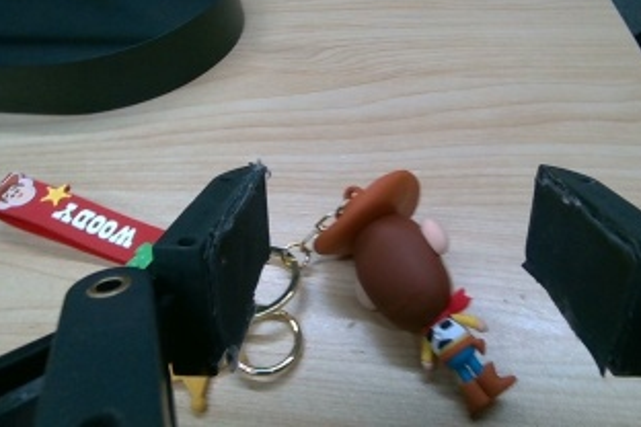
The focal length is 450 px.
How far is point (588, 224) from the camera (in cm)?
8.0
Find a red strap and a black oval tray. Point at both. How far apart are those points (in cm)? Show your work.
Red strap: at (66, 216), depth ≈ 16.7 cm
Black oval tray: at (175, 48), depth ≈ 22.4 cm
Offset across the image ≈ 8.2 cm
Depth offset = 22.4 − 16.7 = 5.7 cm
Straight-line distance = √(offset across the image² + depth offset²) = √(8.2² + 5.7²) = 10.0 cm
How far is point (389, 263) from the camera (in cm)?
13.0
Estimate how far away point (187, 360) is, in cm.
7.3
